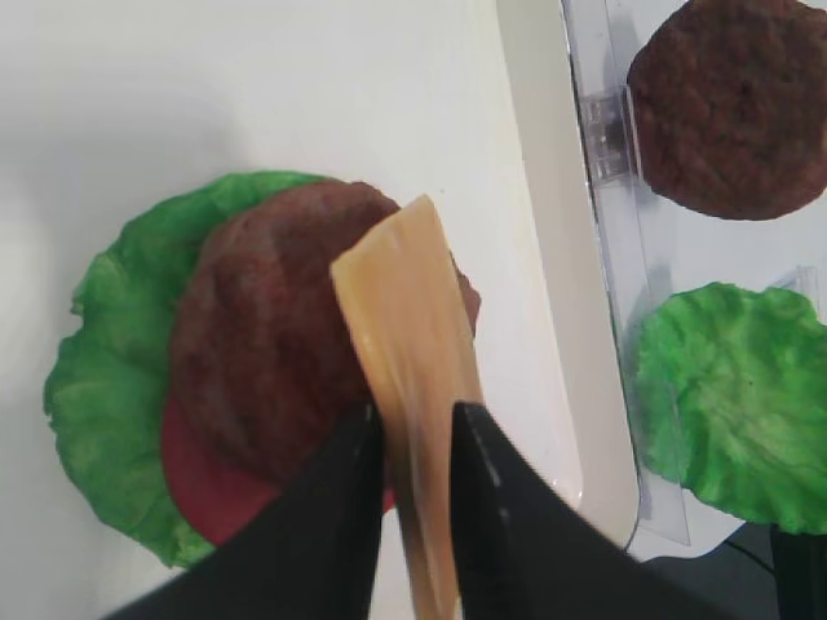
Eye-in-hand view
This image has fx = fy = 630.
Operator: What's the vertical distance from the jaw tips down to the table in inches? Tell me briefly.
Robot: The tips are 3.8 inches up.
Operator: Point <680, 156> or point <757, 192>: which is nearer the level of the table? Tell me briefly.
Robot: It's point <680, 156>.
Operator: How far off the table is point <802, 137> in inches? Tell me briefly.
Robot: It's 3.1 inches up.
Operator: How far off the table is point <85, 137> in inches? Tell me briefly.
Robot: It's 0.0 inches up.
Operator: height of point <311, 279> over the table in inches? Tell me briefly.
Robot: Its height is 1.8 inches.
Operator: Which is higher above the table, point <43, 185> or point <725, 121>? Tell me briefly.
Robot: Point <725, 121> is higher.
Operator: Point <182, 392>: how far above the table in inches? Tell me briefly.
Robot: It's 1.5 inches up.
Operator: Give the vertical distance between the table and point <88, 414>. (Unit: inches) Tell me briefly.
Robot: It's 0.7 inches up.
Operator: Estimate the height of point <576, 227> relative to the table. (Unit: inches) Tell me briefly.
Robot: It's 0.6 inches up.
